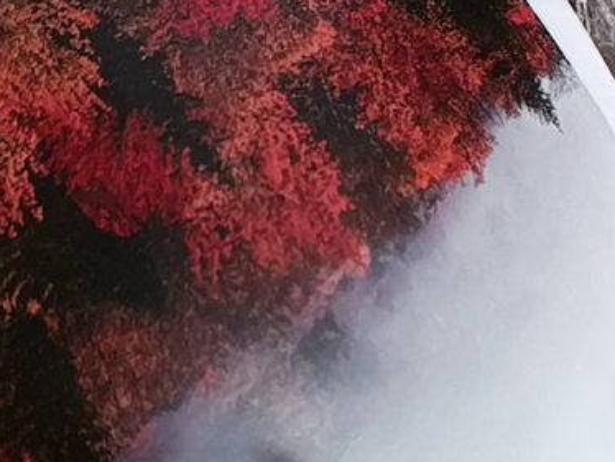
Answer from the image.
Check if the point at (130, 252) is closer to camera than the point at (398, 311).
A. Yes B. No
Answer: A
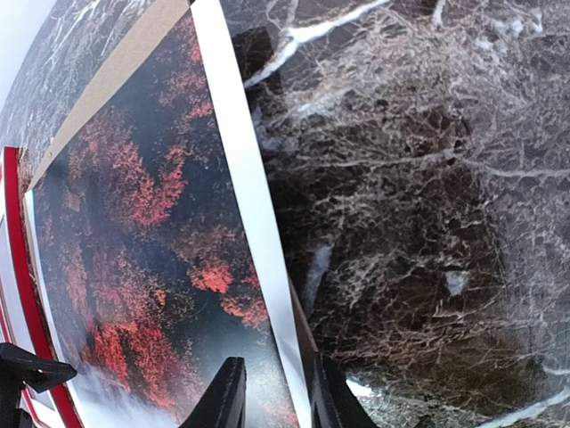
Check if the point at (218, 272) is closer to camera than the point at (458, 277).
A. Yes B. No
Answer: B
